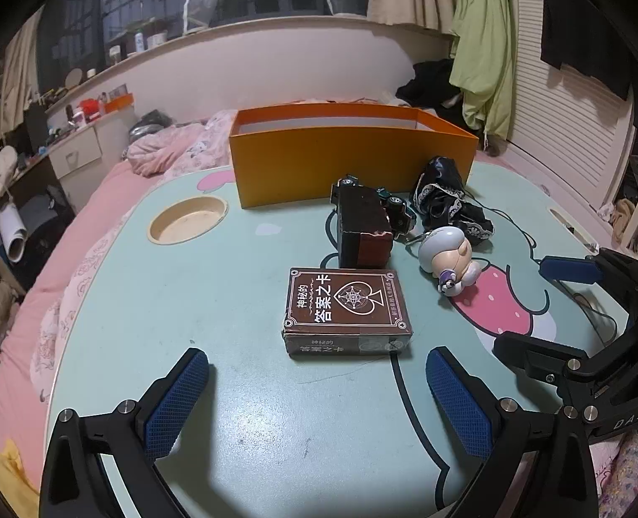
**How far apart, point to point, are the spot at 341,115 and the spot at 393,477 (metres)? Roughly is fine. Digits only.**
0.34

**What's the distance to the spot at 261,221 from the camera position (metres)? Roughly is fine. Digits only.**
0.21

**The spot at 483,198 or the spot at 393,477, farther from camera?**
spot at 483,198

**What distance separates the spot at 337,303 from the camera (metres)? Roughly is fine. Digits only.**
0.12

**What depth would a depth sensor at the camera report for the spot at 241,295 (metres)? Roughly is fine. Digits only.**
0.15

